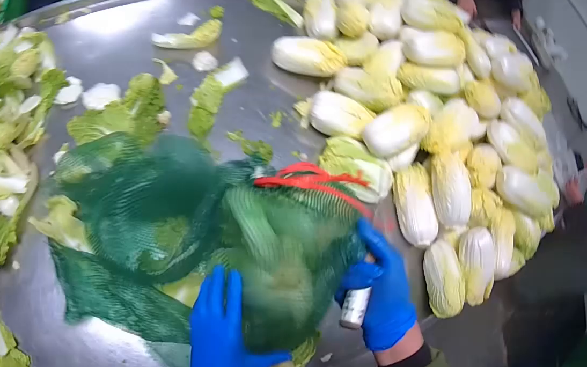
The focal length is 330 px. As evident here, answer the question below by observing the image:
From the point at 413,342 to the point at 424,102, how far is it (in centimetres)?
60.2

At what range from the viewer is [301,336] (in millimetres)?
419

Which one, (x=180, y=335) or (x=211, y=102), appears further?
(x=211, y=102)

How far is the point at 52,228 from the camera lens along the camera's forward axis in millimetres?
489

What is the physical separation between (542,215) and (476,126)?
0.295 meters

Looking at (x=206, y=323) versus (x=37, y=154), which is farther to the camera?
(x=37, y=154)

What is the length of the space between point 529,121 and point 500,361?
6.164 feet

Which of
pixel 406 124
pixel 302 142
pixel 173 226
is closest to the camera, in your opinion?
pixel 173 226

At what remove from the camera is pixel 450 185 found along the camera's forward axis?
2.221ft

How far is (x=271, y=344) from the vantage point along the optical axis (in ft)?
1.339

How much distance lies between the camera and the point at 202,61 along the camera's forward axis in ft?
2.459

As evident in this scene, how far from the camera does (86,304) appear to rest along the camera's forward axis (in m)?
0.465

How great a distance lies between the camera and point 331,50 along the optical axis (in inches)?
29.52

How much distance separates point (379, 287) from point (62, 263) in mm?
547

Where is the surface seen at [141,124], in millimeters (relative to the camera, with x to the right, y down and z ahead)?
(-322, -131, 645)

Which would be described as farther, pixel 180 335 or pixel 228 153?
pixel 228 153

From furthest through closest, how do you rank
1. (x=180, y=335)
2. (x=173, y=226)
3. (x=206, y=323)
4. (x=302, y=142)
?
(x=302, y=142) > (x=173, y=226) > (x=180, y=335) > (x=206, y=323)

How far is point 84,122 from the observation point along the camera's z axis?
1.951 feet

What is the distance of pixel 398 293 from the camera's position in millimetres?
339

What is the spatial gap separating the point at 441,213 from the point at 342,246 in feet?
1.471

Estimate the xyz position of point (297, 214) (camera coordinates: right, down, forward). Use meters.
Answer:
(0.006, 0.042, 0.447)

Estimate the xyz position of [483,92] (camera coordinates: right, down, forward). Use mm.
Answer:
(490, -233, 711)

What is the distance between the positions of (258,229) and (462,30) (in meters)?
0.827
